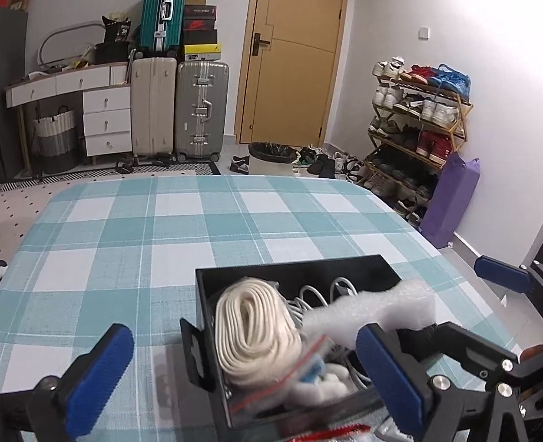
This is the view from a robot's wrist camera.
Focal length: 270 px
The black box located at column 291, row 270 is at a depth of 21.3 centimeters.
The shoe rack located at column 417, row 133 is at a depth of 145.5 centimeters.
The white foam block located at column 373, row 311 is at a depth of 15.5 centimeters.
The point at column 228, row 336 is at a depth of 16.1 centimeters.
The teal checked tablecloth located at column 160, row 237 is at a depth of 32.9 centimeters.
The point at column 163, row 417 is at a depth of 14.2 centimeters.
